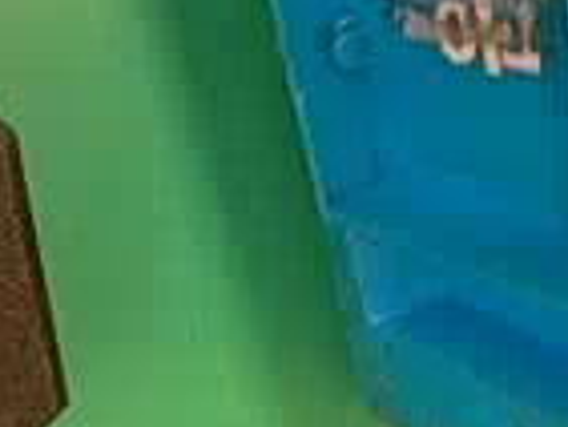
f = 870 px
From where the picture was taken, the surface at (187, 130) is about 22.3 cm away.
From where the picture was taken, the surface at (66, 90) is about 20.2 cm away.
From where the picture was taken, the surface at (2, 308) is about 14.6 cm away.
From where the picture was taken, the surface at (279, 118) is about 23.8 cm away.
From where the picture was taken, the surface at (396, 98) is about 22.4 cm away.
From where the picture was taken, the surface at (481, 312) is about 23.4 cm away.
The segment joining the surface at (251, 292) and the surface at (396, 98) has a length of 6.8 cm.
As the crow flies, the surface at (279, 118) to the surface at (66, 90) is 6.2 cm.
